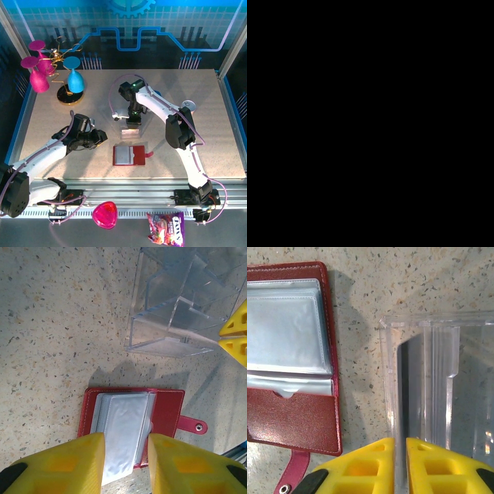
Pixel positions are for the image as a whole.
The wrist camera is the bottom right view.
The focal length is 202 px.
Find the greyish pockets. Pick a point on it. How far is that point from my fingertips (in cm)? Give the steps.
Where the fingertips would meet: pixel (400, 447), depth ~ 9.3 cm
Greyish pockets: pixel (281, 329), depth ~ 15.0 cm
Forward = object depth - fingertip depth = 15.0 - 9.3 = 5.7 cm
Right of the fingertips ~ -8.9 cm
Down from the fingertips ~ -6.7 cm
Total distance = sqrt(forward**2 + right**2 + down**2) = sqrt(5.7**2 + (-8.9)**2 + (-6.7)**2) = 12.5 cm
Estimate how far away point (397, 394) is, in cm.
15.3
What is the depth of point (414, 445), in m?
0.080
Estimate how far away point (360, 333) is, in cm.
15.1
